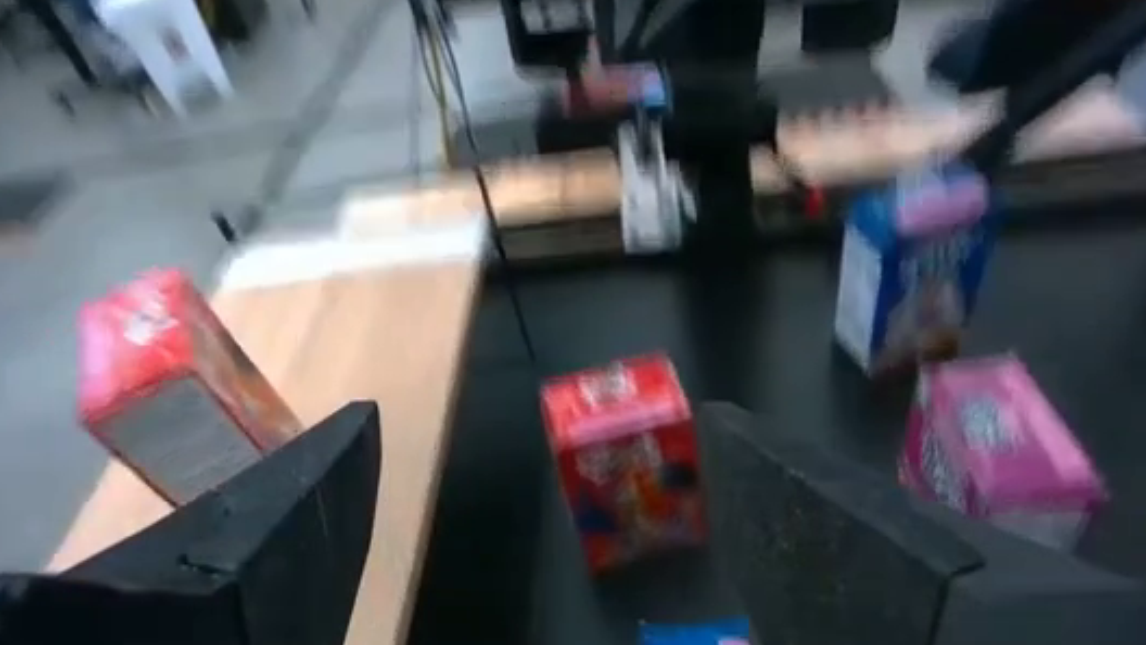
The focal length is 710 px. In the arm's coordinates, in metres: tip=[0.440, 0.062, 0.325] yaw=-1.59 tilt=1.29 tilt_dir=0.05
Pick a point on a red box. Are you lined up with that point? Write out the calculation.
Red box: at (617, 413)
Where the gripper would land if lowered straight down: below the picture
Gap right in the picture ≈ 0.016 m
Gap up in the picture ≈ 0.178 m
Picture right, in the arm's axes = (cos(yaw), sin(yaw)) = (cos(-1.59), sin(-1.59)) = (-0.019, -1.000)
Picture up, in the arm's axes = (-sin(yaw), cos(yaw)) = (1.000, -0.019)
Move = gap right · picture right + gap up · picture up = 0.016 · (-0.019, -1.000) + 0.178 · (1.000, -0.019) = (0.178, -0.019) m
Goal = tip + move = (0.440, 0.062) + (0.178, -0.019) = (0.618, 0.043) m
Length of the move = √(0.178² + (-0.019)²) = 0.179 m
Lined up (within 0.02 m)? 0.179 ≥ 0.02, so no
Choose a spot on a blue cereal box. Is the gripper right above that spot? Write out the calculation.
Blue cereal box: at (917, 237)
Where the gripper would land if lowered straight down: below the picture
Gap right in the picture ≈ 0.207 m
Gap up in the picture ≈ 0.276 m
Picture right, in the arm's axes = (cos(yaw), sin(yaw)) = (cos(-1.59), sin(-1.59)) = (-0.019, -1.000)
Picture up, in the arm's axes = (-sin(yaw), cos(yaw)) = (1.000, -0.019)
Move = gap right · picture right + gap up · picture up = 0.207 · (-0.019, -1.000) + 0.276 · (1.000, -0.019) = (0.272, -0.212) m
Goal = tip + move = (0.440, 0.062) + (0.272, -0.212) = (0.712, -0.150) m
Length of the move = √(0.272² + (-0.212)²) = 0.345 m
Lined up (within 0.02 m)? 0.345 ≥ 0.02, so no
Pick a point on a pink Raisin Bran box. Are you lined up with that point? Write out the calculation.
Pink Raisin Bran box: at (995, 457)
Where the gripper would land if lowered straight down: below the picture
Gap right in the picture ≈ 0.164 m
Gap up in the picture ≈ 0.120 m
Picture right, in the arm's axes = (cos(yaw), sin(yaw)) = (cos(-1.59), sin(-1.59)) = (-0.019, -1.000)
Picture up, in the arm's axes = (-sin(yaw), cos(yaw)) = (1.000, -0.019)
Move = gap right · picture right + gap up · picture up = 0.164 · (-0.019, -1.000) + 0.120 · (1.000, -0.019) = (0.117, -0.166) m
Goal = tip + move = (0.440, 0.062) + (0.117, -0.166) = (0.557, -0.104) m
Length of the move = √(0.117² + (-0.166)²) = 0.203 m
Lined up (within 0.02 m)? 0.203 ≥ 0.02, so no
